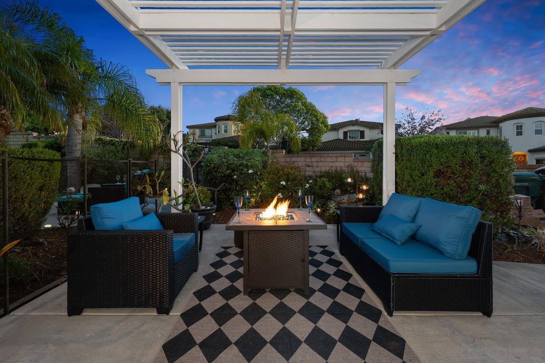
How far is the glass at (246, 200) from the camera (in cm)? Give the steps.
Endpoints: (247, 189), (245, 209)
Real span ≈ 21.4 cm
Span in pixels = √((247 - 245)² + (209 - 189)²) = 20 px
Focal length ≈ 230 px
Depth = focal length · real span / span in pixels = 230 · 21.4 / 20 = 246.1 cm
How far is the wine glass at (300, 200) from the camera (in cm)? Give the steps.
Endpoints: (300, 189), (300, 209)
Real span ≈ 22.7 cm
Span in pixels = 209 - 189 = 20 px
Depth = focal length · real span / span in pixels = 230 · 22.7 / 20 = 261.1 cm
